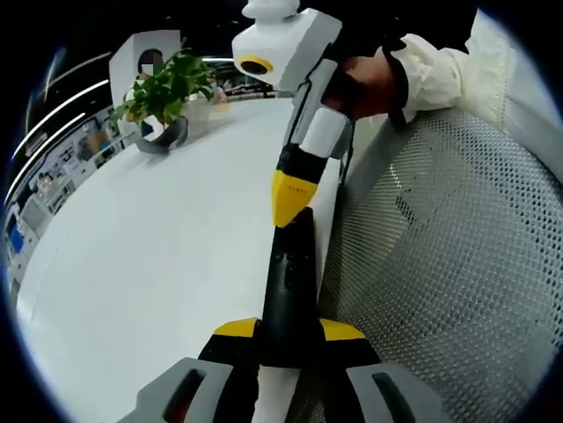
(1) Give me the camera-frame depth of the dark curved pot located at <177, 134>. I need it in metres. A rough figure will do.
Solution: Roughly 0.43 m from the viewpoint.
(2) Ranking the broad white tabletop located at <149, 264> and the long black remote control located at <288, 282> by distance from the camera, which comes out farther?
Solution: The broad white tabletop is deeper.
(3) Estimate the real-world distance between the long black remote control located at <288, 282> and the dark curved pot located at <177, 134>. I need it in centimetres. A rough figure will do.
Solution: Close to 56 cm.
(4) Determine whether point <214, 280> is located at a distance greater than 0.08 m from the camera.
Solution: yes
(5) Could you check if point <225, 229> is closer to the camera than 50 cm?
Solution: yes
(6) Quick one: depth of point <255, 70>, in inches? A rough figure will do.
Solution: Roughly 4 in from the viewpoint.
